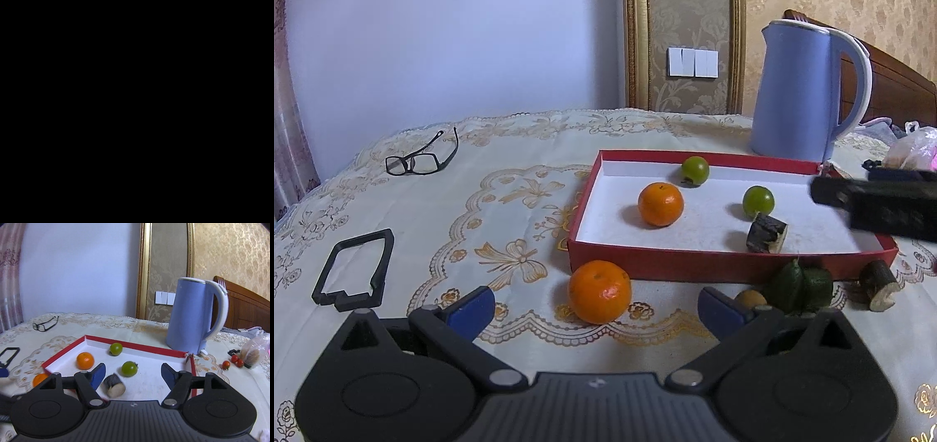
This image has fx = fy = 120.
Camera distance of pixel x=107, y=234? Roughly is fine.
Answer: 29 in
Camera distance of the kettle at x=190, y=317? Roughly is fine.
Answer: 13 in
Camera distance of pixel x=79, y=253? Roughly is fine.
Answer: 32 in
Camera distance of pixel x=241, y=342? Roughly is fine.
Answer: 18 in
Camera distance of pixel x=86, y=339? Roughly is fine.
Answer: 15 in
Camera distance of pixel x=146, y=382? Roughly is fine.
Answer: 10 in
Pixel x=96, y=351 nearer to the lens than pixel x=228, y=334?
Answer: Yes
